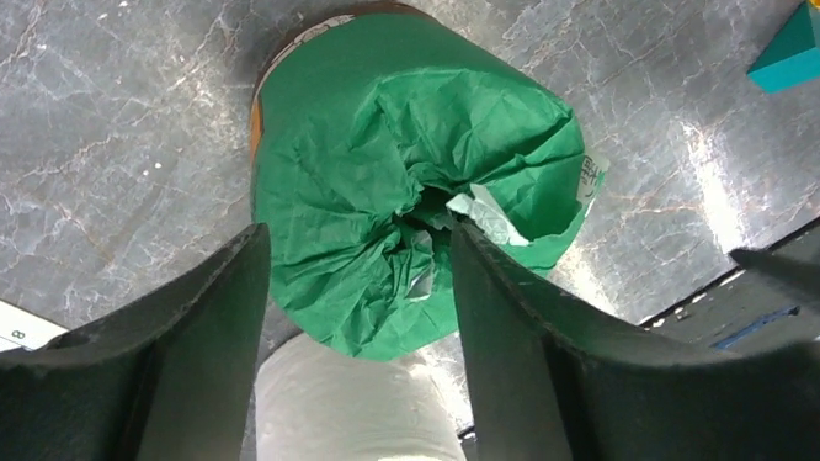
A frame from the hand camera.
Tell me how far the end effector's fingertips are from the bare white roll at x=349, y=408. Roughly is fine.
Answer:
0.15 m
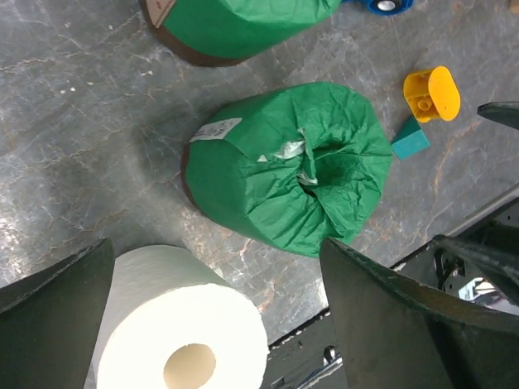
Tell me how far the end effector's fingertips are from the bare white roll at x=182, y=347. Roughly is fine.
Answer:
0.11 m
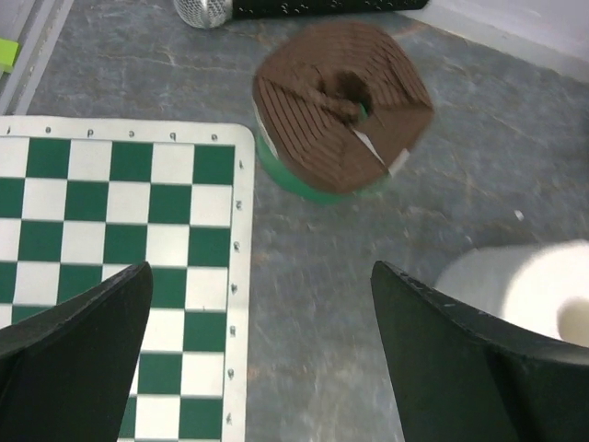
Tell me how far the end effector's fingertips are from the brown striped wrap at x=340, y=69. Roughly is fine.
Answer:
0.17 m
